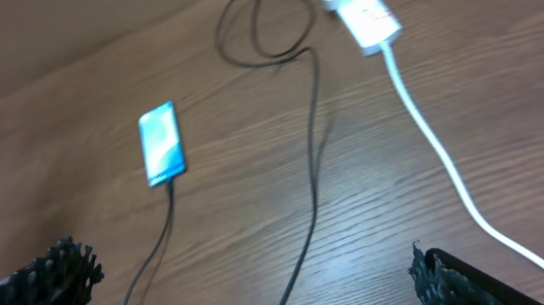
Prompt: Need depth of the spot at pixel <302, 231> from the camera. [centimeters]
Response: roughly 47.0 centimeters

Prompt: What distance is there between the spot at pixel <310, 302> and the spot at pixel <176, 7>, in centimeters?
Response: roughly 66.8 centimeters

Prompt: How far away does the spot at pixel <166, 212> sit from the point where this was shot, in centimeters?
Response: roughly 55.3 centimeters

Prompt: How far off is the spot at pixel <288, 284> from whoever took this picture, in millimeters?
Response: roughly 448 millimeters

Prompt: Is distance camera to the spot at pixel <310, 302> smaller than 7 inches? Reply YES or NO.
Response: NO

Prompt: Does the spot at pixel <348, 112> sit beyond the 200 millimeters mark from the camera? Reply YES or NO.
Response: YES

